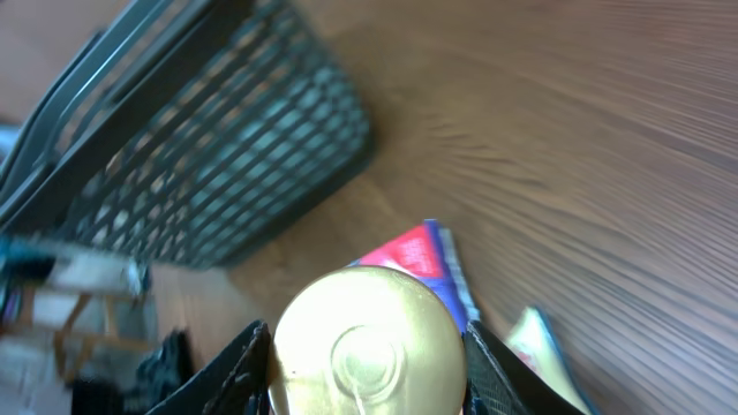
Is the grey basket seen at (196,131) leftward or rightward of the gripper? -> Left.
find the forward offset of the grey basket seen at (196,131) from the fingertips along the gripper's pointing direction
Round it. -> 0.29 m.
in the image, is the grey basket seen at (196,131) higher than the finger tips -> Yes.
